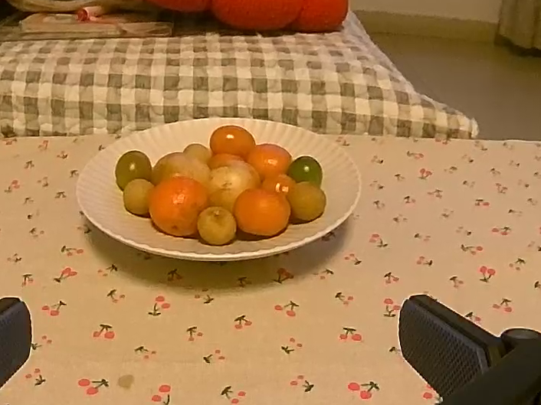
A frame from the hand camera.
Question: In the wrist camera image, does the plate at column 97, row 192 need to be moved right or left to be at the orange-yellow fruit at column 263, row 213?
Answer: Right

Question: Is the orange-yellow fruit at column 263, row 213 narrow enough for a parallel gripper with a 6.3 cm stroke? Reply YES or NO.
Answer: YES

